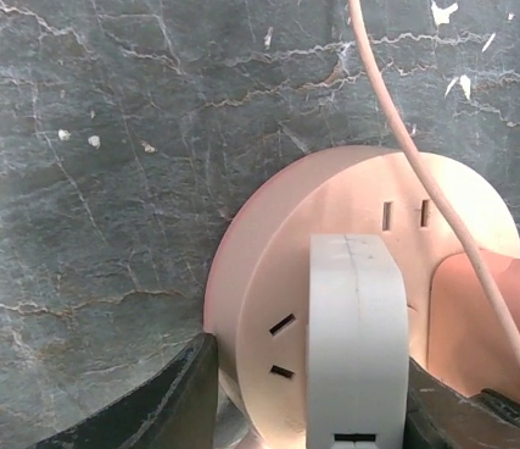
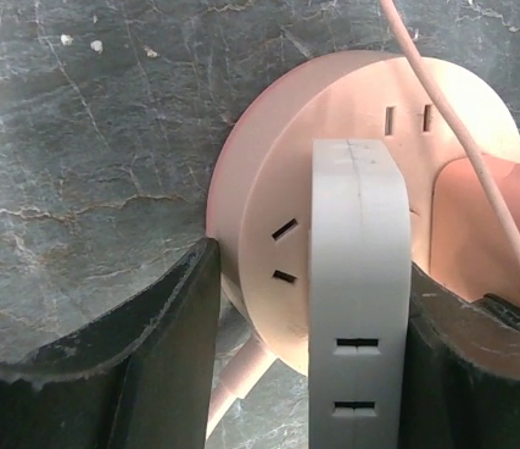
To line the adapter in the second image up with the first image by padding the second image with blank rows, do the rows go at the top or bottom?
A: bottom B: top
B: top
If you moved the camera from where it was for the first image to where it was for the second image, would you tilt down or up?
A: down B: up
A: down
